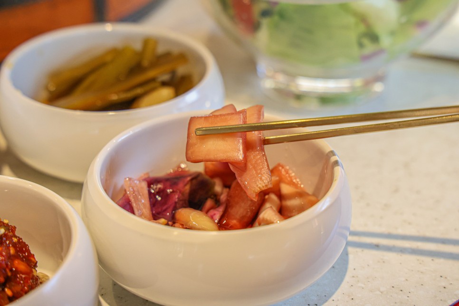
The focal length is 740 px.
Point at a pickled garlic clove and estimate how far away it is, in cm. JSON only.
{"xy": [195, 219], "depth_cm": 28.9}
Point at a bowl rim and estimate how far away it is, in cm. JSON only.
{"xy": [163, 229], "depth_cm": 25.7}
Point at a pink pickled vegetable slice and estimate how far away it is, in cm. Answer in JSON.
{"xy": [254, 159], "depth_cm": 29.5}
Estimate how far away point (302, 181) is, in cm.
31.8
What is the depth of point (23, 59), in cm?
38.8
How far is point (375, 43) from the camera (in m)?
0.40
